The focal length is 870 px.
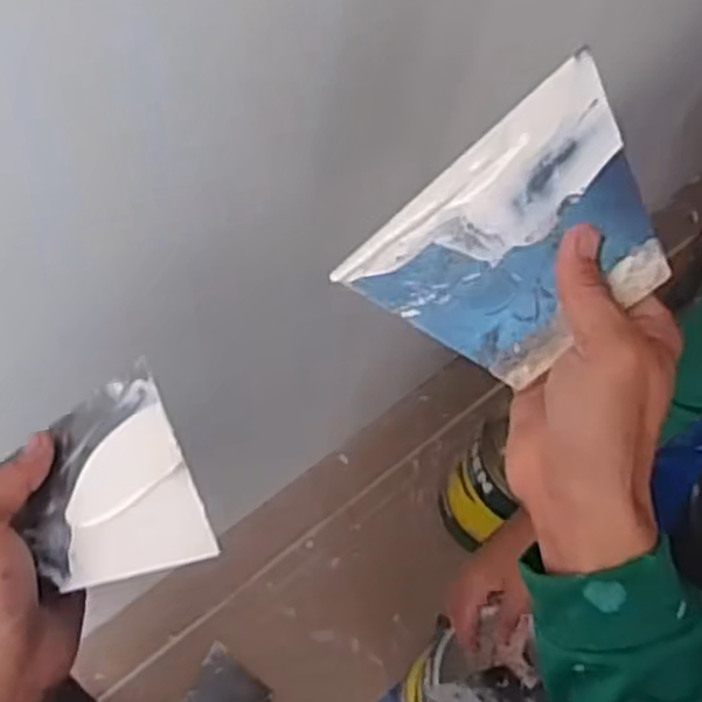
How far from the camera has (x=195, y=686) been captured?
1.060 m

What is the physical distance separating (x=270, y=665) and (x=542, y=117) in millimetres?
870

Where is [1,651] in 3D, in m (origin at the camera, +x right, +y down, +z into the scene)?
(-0.159, 0.137, 0.377)

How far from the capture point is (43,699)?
1.284ft

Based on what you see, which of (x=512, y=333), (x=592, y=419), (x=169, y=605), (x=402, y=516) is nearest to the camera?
(x=592, y=419)

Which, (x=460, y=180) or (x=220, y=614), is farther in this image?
(x=220, y=614)

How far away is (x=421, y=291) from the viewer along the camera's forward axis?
417 mm

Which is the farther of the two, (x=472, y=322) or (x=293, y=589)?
(x=293, y=589)

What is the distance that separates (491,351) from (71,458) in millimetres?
217

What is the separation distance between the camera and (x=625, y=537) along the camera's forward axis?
0.359 metres

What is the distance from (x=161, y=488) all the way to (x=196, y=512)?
0.072 feet

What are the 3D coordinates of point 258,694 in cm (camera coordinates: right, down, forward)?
(-11.7, 43.1, 106.3)

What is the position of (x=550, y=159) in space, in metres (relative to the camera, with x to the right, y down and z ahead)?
(0.086, -0.083, 0.398)

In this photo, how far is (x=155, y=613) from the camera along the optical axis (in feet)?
3.579

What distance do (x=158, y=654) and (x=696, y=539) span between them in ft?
2.105

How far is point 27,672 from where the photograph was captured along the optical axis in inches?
15.10

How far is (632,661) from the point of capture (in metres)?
0.366

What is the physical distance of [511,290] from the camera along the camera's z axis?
1.323 feet

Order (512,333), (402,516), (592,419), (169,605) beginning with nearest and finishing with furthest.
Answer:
(592,419), (512,333), (169,605), (402,516)

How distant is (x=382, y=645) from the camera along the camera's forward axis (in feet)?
3.739

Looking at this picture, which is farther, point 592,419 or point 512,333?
point 512,333

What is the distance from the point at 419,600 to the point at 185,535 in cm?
82.9

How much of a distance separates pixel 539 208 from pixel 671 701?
0.217 m
